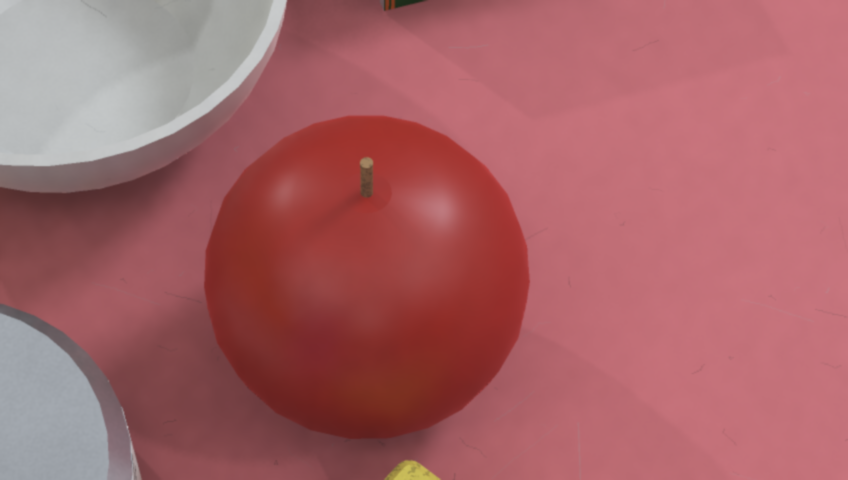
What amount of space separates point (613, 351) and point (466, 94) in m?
0.08

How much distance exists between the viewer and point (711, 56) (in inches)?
17.25

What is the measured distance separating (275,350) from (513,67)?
13.0 cm

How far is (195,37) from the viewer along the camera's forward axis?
430 mm

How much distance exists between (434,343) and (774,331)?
0.10 meters

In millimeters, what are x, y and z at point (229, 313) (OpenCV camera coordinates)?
(-39, 15, 342)

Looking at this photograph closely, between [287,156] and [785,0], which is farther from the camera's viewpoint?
[785,0]

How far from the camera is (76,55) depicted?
428 mm

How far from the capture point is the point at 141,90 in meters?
0.42

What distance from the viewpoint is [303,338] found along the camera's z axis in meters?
0.33

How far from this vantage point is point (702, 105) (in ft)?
1.41

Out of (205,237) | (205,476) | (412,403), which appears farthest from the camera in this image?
(205,237)

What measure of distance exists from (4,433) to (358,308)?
7.5 cm

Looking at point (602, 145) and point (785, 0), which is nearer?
point (602, 145)

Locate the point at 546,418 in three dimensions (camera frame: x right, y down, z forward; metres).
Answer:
(0.027, 0.040, 0.380)

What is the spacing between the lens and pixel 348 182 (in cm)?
33.6

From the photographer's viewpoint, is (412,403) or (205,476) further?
(205,476)

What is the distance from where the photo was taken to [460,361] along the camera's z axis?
0.34m

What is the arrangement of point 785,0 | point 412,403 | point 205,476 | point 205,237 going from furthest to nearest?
point 785,0 → point 205,237 → point 205,476 → point 412,403

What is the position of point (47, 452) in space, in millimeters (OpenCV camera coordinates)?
(-74, 42, 334)

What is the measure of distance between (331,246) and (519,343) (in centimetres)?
7.6

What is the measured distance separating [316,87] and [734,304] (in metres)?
0.12

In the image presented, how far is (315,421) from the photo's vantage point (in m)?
0.35
